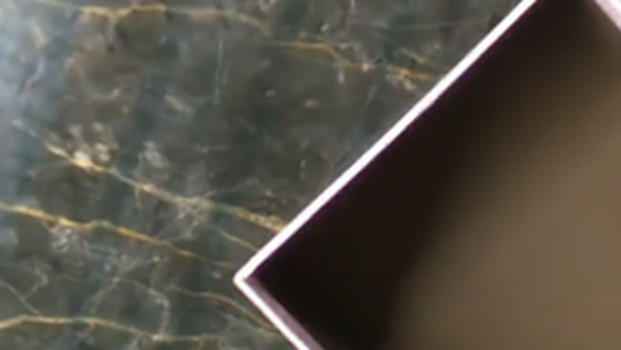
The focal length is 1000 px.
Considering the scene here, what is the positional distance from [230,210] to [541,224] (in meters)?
0.118

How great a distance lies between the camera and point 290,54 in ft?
1.244

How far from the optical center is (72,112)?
1.273 ft

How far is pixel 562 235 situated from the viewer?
37.2 centimetres

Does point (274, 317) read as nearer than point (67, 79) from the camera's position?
Yes

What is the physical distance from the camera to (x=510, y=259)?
1.228ft

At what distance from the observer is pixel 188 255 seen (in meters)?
0.388

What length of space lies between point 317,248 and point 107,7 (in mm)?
119

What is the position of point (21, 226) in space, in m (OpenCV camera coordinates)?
(-0.111, 0.020, 0.393)

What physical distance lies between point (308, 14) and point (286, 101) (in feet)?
0.108

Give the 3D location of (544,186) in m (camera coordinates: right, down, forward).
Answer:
(0.087, 0.004, 0.371)

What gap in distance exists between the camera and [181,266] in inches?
15.30

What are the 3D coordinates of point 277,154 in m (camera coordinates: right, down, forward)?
(-0.013, -0.008, 0.382)

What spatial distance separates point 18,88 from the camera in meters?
0.389

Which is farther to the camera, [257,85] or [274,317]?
[257,85]

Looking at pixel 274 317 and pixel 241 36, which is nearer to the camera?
pixel 274 317

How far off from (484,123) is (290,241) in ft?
0.279

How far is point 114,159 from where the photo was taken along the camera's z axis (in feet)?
1.273

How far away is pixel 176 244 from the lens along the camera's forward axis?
1.274 ft

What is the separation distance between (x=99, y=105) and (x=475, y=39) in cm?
14.4
